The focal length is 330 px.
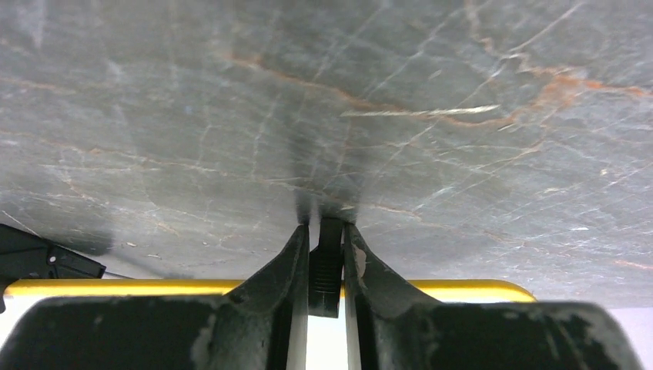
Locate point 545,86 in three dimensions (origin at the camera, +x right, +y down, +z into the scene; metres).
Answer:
(0.044, -0.020, 0.068)

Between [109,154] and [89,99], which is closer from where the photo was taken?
[89,99]

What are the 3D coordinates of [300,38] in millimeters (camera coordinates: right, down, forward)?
(-5, -26, 58)

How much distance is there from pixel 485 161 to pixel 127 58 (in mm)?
91

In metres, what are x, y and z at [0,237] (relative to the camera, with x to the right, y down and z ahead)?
(-0.156, 0.024, 0.155)

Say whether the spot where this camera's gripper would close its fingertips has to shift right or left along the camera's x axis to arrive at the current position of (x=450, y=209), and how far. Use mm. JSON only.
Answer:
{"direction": "right", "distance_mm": 48}

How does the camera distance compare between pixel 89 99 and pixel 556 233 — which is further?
pixel 556 233

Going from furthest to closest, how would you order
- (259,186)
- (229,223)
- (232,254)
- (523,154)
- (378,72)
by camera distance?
(232,254) > (229,223) > (259,186) > (523,154) > (378,72)

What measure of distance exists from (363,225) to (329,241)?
19 millimetres

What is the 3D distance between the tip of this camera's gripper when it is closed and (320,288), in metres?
0.03

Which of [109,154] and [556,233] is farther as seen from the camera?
[556,233]

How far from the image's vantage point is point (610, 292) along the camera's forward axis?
297 mm

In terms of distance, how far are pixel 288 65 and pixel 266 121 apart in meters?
0.02

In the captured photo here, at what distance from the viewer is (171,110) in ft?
0.25

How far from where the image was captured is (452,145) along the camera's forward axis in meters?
0.09

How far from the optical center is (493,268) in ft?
0.71

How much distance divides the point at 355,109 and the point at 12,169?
11.1 centimetres

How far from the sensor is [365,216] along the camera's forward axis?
5.35 inches

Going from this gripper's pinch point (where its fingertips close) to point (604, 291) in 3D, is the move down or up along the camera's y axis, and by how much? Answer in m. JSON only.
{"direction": "down", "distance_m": 0.075}

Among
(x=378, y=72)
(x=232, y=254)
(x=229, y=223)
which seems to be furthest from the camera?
(x=232, y=254)

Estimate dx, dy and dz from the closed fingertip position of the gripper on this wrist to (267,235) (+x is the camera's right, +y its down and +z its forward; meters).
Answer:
(-0.029, 0.005, 0.012)

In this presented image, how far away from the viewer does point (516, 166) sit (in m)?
0.10

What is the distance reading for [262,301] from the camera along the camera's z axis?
0.07 meters

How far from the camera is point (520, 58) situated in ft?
0.20

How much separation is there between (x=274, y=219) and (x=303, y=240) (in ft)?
0.09

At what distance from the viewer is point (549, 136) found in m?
0.08

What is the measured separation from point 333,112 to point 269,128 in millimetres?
17
